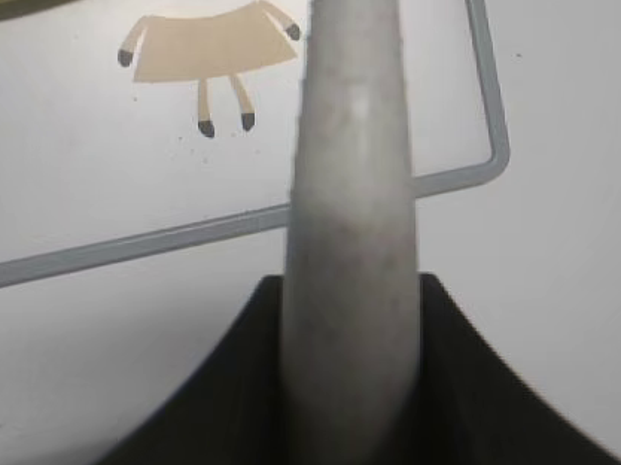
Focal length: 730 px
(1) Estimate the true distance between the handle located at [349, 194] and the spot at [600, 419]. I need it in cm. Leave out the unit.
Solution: 27.1
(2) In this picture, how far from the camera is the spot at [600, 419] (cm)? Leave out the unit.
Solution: 31.5
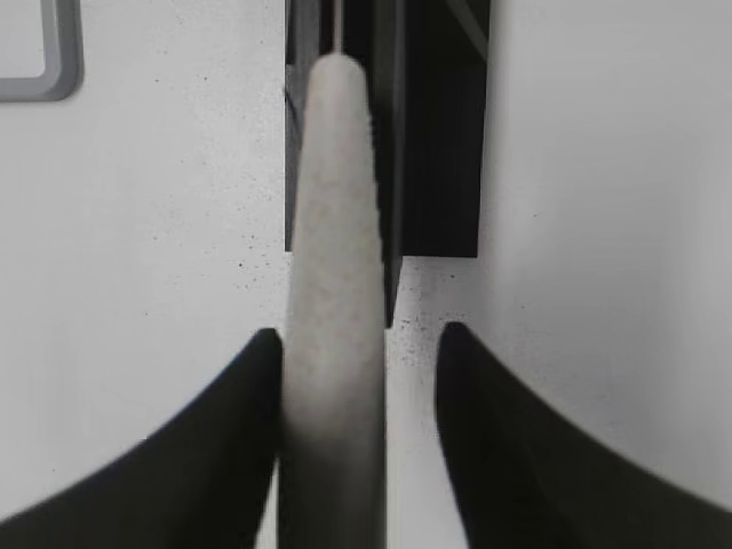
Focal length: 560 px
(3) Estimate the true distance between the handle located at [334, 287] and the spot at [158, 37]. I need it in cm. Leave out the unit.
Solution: 18.4
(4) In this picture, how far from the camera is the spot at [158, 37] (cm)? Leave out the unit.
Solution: 22.6
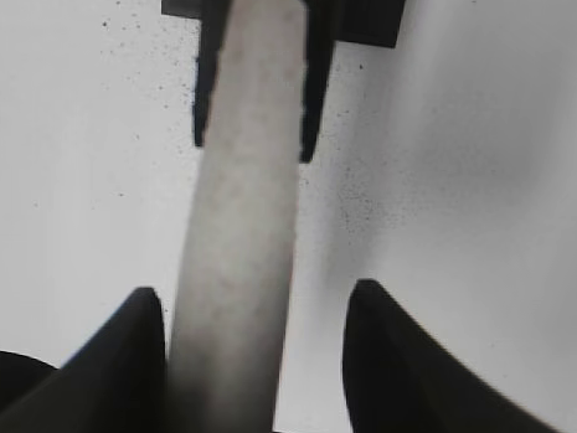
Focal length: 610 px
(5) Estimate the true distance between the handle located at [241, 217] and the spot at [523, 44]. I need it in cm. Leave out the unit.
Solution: 16.2
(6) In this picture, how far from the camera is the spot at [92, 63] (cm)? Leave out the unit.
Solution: 21.0
